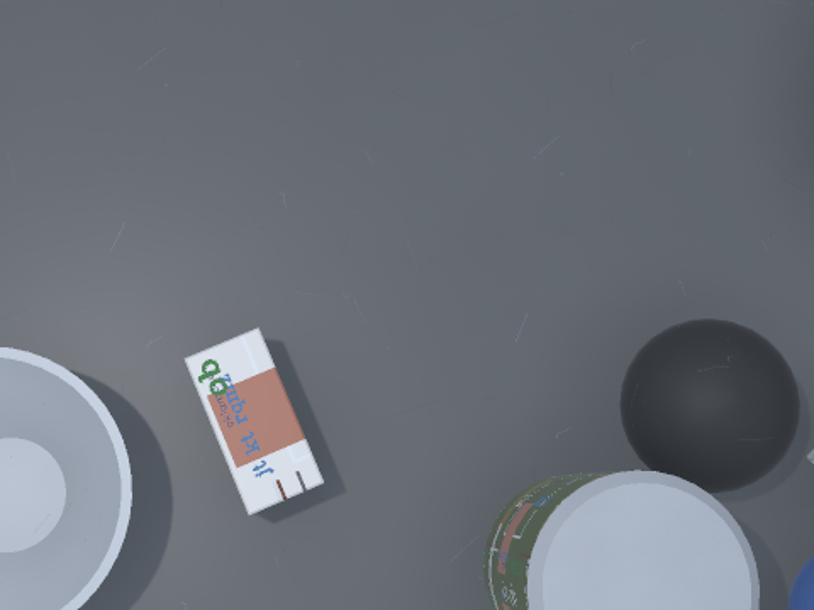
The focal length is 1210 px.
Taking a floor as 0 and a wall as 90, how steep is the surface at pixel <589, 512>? About 1 degree.
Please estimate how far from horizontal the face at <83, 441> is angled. About 54 degrees.
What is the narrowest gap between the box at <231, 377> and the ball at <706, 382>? About 12 cm.
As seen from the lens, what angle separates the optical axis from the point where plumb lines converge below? About 10 degrees.
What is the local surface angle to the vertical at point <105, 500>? About 34 degrees.
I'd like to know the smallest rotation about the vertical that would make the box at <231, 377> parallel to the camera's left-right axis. About 66 degrees.
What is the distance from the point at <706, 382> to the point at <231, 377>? About 17 cm.
